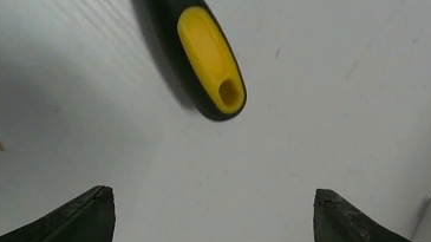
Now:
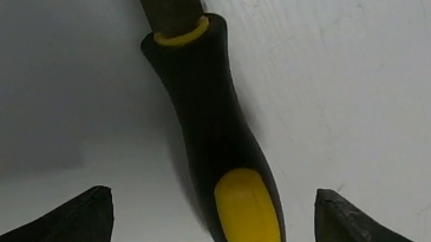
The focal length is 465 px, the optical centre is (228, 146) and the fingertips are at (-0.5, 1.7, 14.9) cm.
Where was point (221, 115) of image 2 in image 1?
out of view
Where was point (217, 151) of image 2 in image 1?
out of view
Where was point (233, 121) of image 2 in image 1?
out of view
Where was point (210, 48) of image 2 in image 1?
out of view
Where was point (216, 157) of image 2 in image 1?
[172, 0]
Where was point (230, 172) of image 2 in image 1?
[185, 11]
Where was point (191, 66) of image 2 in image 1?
out of view
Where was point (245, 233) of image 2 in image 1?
[208, 63]
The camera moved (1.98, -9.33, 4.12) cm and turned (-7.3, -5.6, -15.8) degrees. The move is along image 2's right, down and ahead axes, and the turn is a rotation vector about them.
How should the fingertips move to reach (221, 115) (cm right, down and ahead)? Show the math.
In image 1: out of view, so can't triangulate
Estimated depth ≈ 14.5 cm
Right of the camera = (x - centre x) × depth / focal length = (221 - 228) × 14.5 / 465 = -0.2 cm
Down from the camera = (y - centre y) × depth / focal length = (115 - 146) × 14.5 / 465 = -1.0 cm
Offset = (right, down, depth) - fingertips = (-0.2, -1.0, 14.5) - (-0.5, 1.7, 14.9) = (0.3, -2.7, -0.4) cm
Between the fingers? no
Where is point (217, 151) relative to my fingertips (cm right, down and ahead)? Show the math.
In image 1: out of view, so can't triangulate
Estimated depth ≈ 15.0 cm
Right of the camera = (x - centre x) × depth / focal length = (217 - 228) × 15.0 / 465 = -0.4 cm
Down from the camera = (y - centre y) × depth / focal length = (151 - 146) × 15.0 / 465 = 0.2 cm
Offset = (right, down, depth) - fingertips = (-0.4, 0.2, 15.0) - (-0.5, 1.7, 14.9) = (0.1, -1.5, 0.1) cm
Between the fingers? maybe
